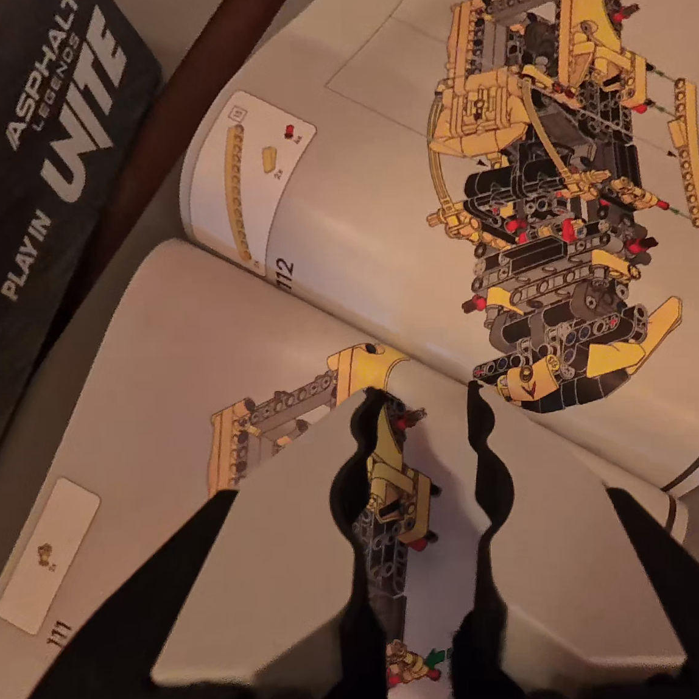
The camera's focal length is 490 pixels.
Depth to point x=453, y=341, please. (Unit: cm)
Estimated at 15.7 cm.
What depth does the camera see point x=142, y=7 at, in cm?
Its depth is about 23.3 cm.
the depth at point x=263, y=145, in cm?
Its depth is about 17.5 cm.
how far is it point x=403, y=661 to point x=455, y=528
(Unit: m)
Around 0.045 m, point to point.
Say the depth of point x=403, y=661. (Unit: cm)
I'd estimate 13.9 cm.
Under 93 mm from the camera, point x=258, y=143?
no
